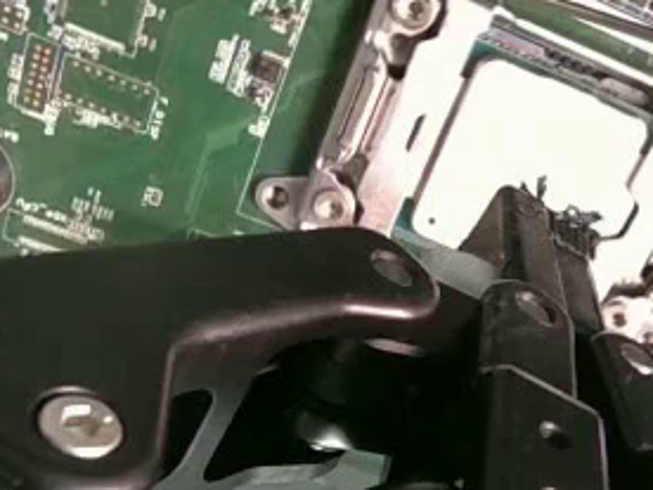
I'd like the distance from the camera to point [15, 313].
Somewhere near 8.4 cm.
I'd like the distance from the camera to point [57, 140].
Depth: 21.5 cm.
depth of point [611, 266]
20.3 cm, roughly.
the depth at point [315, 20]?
Looks like 19.5 cm.
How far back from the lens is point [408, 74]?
19.0 cm or so.
